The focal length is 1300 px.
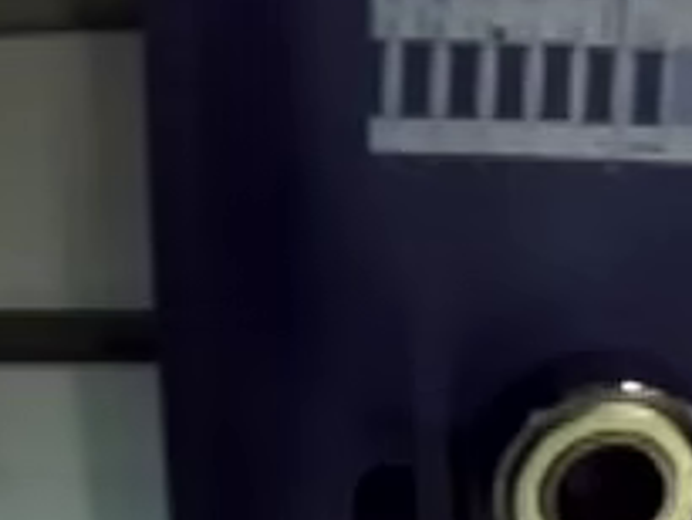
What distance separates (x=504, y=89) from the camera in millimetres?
168

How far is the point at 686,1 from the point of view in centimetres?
16.3

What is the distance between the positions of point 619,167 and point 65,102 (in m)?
0.076

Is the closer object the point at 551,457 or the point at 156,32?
the point at 156,32

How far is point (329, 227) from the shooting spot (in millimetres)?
175

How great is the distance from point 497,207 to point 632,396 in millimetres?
32

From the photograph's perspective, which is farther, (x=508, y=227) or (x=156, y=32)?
(x=508, y=227)

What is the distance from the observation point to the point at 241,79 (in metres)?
0.168

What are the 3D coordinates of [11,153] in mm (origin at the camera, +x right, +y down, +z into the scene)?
(-47, -15, 179)

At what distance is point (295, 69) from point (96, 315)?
0.051 metres

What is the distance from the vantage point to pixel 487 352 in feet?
0.595

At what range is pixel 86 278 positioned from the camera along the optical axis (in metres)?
0.185

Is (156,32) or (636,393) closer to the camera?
(156,32)

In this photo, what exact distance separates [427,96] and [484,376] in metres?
0.041

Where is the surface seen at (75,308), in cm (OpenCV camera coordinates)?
(-3.9, 0.7, 18.7)

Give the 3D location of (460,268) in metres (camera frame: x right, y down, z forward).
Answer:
(0.016, 0.001, 0.177)

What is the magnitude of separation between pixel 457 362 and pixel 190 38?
59 millimetres

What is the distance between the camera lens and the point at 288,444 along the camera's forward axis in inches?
7.35

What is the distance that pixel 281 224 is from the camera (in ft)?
0.574

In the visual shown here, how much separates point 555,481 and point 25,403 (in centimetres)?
8.0

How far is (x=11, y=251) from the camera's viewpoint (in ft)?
0.602
